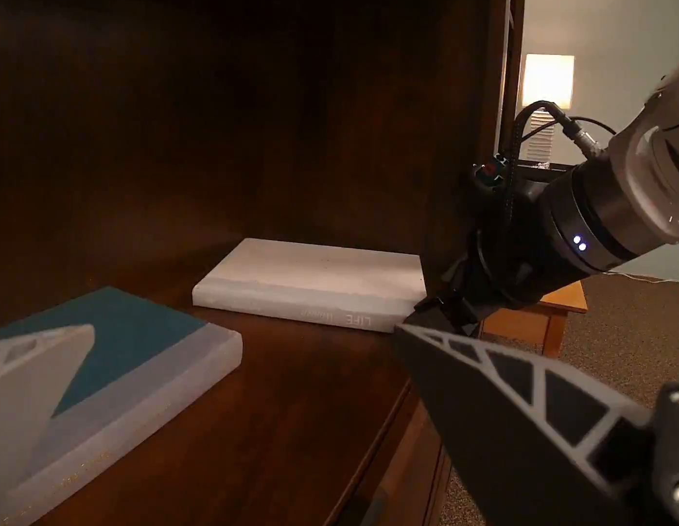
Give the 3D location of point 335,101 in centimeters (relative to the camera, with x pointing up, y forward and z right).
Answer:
(21.4, 62.5, 0.1)

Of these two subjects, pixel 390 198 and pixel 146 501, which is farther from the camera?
pixel 390 198

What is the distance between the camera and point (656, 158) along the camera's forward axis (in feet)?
0.933

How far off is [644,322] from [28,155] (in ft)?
9.127

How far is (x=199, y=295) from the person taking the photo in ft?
1.591

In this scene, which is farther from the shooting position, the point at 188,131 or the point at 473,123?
the point at 473,123

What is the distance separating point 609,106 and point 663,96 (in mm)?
3208

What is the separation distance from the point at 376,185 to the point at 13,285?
1.489 ft

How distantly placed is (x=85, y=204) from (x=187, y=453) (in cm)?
24.1

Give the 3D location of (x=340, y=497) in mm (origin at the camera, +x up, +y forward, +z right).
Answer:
(-136, 281, 3)

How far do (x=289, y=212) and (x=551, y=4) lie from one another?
3016 millimetres

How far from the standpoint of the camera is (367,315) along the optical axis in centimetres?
47.1

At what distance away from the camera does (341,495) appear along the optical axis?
0.283 metres

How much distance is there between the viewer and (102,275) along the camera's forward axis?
1.417 ft

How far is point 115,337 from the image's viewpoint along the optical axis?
351mm

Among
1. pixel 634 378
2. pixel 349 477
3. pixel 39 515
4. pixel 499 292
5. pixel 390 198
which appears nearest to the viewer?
pixel 39 515

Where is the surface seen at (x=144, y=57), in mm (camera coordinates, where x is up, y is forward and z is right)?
(202, 421, -187)

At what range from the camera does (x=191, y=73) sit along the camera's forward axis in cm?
49.1

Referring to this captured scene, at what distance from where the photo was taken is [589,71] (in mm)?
2932

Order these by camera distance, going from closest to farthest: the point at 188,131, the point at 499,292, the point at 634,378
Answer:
the point at 499,292, the point at 188,131, the point at 634,378

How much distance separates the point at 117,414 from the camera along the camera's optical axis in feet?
0.895

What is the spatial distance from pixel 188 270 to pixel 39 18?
1.077 feet

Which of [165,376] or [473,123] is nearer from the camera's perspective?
[165,376]
